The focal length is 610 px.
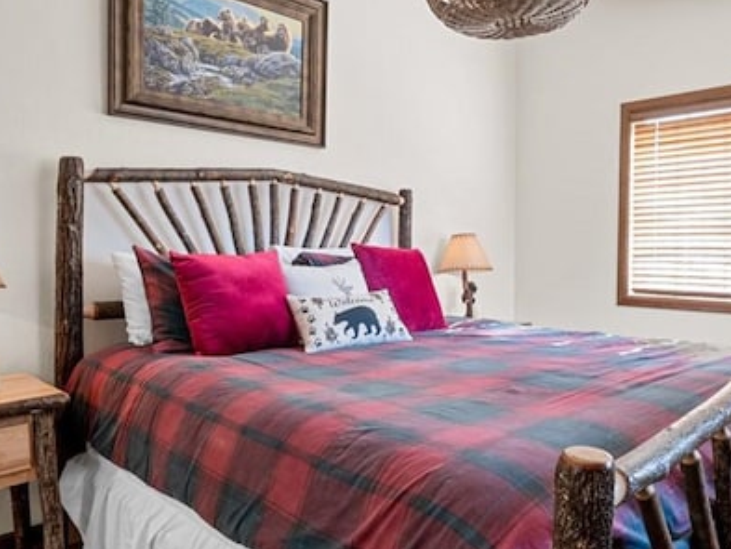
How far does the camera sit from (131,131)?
2596mm

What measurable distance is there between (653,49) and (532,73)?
2.85ft

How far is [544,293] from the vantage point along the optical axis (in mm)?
4143

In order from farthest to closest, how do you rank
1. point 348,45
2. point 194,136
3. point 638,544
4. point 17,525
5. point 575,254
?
point 575,254, point 348,45, point 194,136, point 17,525, point 638,544

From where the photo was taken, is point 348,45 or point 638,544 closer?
point 638,544

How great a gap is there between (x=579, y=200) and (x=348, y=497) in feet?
10.6

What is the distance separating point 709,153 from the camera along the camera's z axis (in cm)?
336

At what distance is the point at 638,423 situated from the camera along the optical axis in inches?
49.0

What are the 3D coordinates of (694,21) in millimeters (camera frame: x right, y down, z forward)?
(1898, -1458, 3304)

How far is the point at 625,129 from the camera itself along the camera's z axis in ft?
12.0

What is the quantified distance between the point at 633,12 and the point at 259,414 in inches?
135

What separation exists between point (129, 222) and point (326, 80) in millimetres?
1258

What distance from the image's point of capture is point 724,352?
211 centimetres

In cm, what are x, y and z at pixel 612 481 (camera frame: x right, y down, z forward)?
(33, 27, 78)

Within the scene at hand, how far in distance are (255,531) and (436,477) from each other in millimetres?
562

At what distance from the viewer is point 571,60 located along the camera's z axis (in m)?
3.91

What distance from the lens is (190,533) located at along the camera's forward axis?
169 centimetres

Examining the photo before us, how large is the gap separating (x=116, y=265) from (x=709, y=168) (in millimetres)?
3159

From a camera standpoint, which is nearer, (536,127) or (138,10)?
(138,10)

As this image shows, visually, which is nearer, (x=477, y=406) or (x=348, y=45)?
(x=477, y=406)

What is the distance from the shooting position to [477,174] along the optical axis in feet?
13.3

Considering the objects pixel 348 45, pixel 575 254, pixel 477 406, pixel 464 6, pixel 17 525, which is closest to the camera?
pixel 477 406

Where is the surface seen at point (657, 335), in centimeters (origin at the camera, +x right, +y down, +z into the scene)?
(180, 38, 357)
